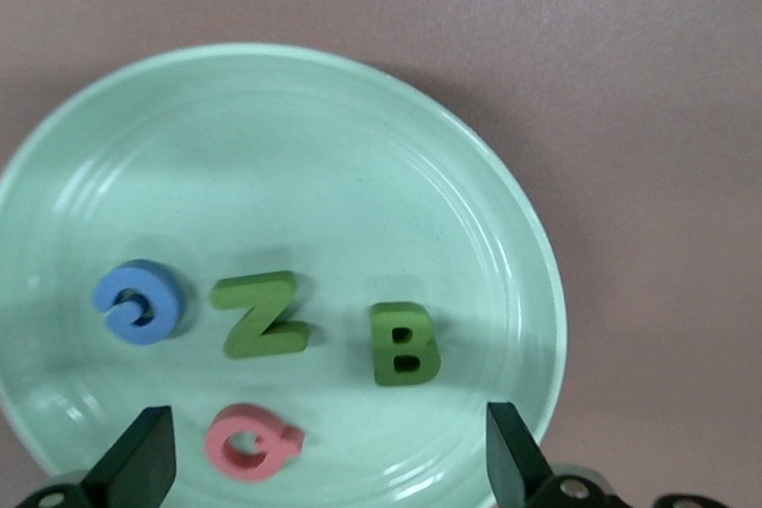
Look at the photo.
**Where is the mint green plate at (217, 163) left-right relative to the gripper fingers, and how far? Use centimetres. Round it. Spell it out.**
left: four centimetres

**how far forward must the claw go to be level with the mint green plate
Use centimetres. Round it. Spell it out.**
three centimetres

